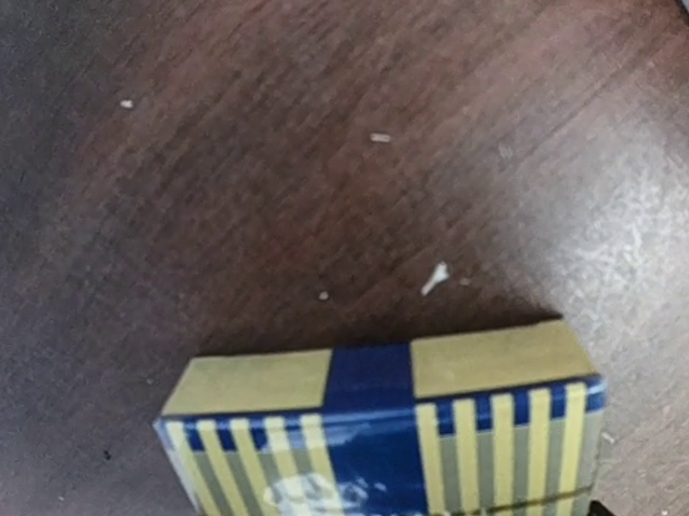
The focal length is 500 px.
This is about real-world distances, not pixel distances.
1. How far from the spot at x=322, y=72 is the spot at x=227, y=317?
4.2 cm
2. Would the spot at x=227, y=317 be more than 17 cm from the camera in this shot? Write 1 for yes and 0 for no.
0
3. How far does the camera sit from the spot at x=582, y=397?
5.9 cm
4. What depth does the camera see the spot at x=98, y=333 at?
8.6 cm
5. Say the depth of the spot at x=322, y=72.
6.8 cm
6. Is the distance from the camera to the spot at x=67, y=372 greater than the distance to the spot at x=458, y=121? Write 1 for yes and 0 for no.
1
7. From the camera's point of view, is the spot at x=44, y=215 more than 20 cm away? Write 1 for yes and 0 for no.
0
